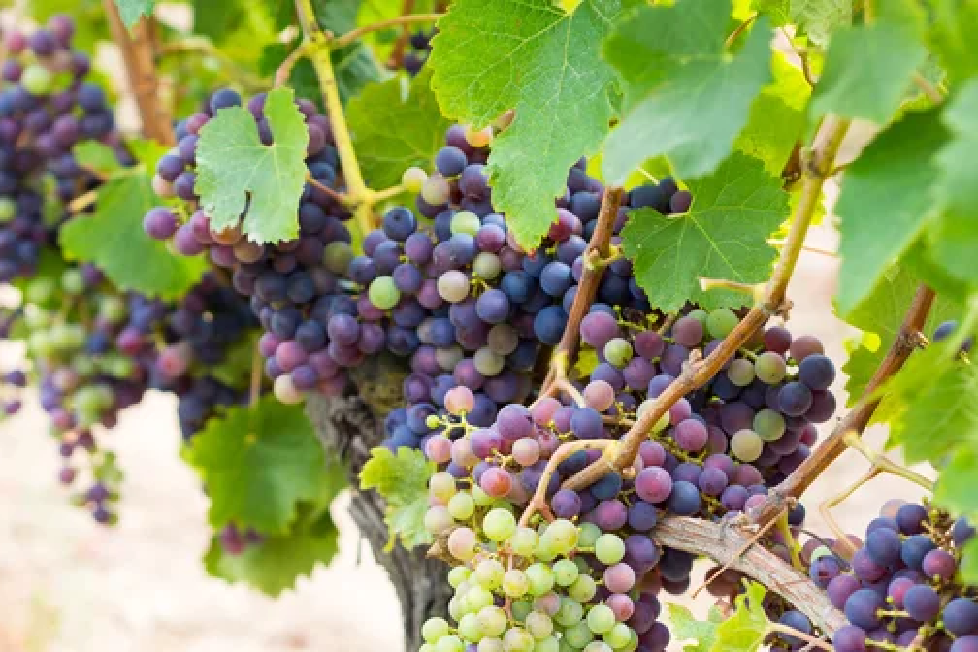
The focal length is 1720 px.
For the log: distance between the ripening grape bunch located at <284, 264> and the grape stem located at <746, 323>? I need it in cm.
29.0 cm
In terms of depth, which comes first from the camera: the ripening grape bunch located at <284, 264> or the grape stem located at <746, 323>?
the grape stem
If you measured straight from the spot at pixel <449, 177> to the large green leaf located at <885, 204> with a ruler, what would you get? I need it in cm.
31.4 cm
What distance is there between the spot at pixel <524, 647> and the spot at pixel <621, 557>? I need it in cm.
6.2 cm
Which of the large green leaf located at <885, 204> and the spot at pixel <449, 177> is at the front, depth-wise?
the large green leaf located at <885, 204>
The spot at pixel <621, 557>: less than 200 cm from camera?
yep
